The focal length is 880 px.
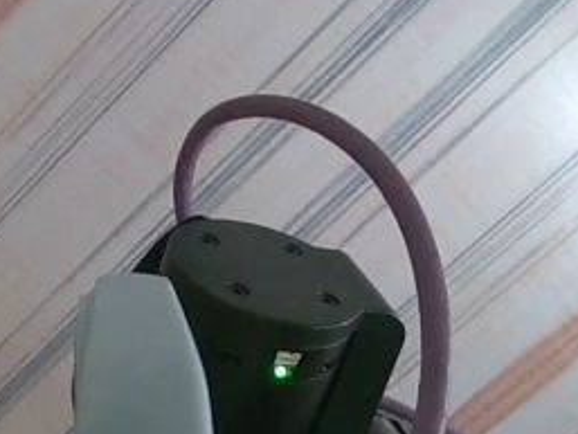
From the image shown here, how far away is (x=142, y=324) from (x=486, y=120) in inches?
26.32

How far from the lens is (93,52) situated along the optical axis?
673 mm

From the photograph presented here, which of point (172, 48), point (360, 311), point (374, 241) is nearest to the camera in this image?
point (360, 311)

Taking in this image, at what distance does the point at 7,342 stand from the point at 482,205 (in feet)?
1.328

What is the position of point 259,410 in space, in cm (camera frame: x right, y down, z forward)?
(-0.8, 5.4, 24.4)

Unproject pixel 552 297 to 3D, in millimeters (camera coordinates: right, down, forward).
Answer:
(212, 68, 768)

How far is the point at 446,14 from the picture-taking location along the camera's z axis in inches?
27.77

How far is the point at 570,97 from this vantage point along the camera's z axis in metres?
0.732

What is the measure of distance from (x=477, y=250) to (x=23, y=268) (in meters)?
0.371

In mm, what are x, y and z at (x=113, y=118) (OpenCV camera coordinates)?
(-138, -78, 686)

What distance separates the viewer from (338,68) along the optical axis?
703 millimetres

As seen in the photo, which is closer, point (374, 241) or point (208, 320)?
point (208, 320)

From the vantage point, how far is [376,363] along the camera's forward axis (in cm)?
25.8

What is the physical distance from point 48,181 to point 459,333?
0.364 metres

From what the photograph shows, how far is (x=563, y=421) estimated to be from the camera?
31.33 inches

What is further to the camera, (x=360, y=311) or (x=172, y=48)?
(x=172, y=48)

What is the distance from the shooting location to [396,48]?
70.5cm

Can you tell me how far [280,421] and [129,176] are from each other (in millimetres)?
474

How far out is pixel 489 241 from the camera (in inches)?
29.54

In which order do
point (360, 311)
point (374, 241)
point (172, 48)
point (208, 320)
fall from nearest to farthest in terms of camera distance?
point (208, 320), point (360, 311), point (172, 48), point (374, 241)

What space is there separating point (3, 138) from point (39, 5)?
0.106m

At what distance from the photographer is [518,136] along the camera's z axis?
734mm
